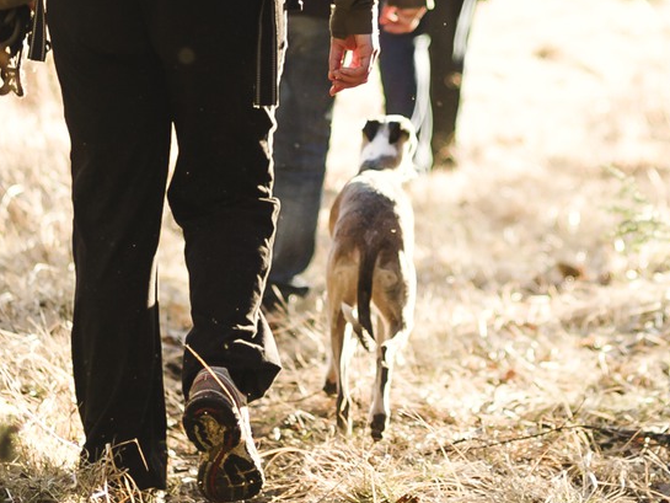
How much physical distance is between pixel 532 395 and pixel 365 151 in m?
1.01

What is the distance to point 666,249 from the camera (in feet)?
35.8

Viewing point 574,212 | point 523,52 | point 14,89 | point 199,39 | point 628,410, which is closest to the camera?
point 199,39

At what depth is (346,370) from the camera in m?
7.27

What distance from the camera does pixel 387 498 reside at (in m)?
6.15

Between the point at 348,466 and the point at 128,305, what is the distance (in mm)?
815

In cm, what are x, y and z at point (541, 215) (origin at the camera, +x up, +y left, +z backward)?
(18, -107, -1252)

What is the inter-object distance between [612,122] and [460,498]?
9.89 m

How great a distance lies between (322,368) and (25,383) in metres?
1.24

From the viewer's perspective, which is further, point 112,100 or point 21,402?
point 21,402

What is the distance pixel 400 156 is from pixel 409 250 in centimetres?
78

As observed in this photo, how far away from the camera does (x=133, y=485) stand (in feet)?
20.1

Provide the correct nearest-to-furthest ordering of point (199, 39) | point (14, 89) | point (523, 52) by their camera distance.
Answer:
1. point (199, 39)
2. point (14, 89)
3. point (523, 52)

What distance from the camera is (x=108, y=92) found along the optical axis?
222 inches

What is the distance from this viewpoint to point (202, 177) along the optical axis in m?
5.83

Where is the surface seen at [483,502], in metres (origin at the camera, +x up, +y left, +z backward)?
(-0.63, -0.37, -6.07)

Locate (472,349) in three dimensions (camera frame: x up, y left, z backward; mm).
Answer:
(-362, -506, -8869)

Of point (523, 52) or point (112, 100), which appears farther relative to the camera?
point (523, 52)

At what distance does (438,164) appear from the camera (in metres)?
14.1

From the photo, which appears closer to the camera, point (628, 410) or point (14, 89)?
point (14, 89)

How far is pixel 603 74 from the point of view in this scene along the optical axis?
1874 centimetres

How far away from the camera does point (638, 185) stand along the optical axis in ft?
43.3

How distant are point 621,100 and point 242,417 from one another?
36.5 feet
